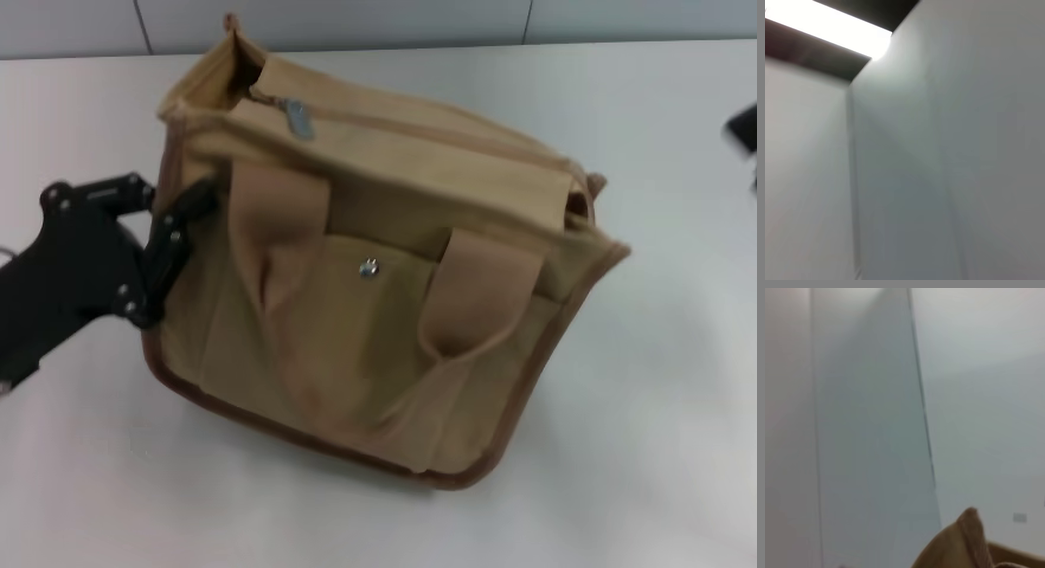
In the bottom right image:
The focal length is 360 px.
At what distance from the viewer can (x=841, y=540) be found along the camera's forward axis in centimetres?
60.6

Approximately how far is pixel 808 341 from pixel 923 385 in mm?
504

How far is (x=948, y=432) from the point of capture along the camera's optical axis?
1.062 metres

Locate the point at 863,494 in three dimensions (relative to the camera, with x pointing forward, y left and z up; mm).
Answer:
(713, 84, -132)

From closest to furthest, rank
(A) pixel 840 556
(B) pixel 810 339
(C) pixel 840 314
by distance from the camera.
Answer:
(A) pixel 840 556 < (B) pixel 810 339 < (C) pixel 840 314

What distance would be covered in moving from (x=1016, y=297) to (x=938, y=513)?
65.2cm

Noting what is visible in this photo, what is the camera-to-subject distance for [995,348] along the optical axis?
1.033m

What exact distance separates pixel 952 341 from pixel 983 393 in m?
0.200

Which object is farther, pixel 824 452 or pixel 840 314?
pixel 840 314

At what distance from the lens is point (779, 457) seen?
0.532 meters

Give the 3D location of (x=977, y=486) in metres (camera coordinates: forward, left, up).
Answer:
(0.991, -0.199, -0.163)

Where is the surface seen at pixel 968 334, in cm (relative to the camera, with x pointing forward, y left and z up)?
(108.3, -18.9, 27.9)

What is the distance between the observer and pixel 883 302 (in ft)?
3.515

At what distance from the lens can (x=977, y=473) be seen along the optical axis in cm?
99.7

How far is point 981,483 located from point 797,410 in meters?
0.575

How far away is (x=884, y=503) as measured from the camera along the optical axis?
771mm

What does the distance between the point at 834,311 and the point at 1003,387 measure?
49.5 cm

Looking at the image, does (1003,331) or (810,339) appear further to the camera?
(1003,331)

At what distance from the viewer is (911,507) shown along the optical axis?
88.0 centimetres

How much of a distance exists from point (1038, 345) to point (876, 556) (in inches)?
27.13

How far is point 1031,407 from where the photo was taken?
95.7cm

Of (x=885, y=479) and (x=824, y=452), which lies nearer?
(x=824, y=452)

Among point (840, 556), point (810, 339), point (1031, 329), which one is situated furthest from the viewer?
point (1031, 329)
